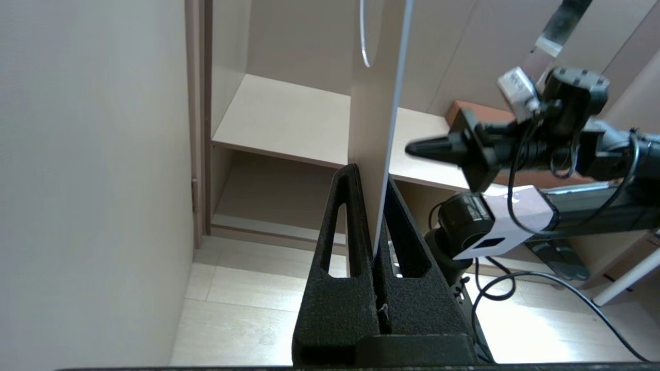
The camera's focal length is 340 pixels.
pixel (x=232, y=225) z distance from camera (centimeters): 113.8
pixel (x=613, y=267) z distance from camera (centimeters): 122.4
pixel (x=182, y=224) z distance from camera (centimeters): 85.9
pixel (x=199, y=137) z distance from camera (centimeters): 86.7
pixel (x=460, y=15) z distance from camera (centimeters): 104.1
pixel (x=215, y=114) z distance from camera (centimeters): 89.8
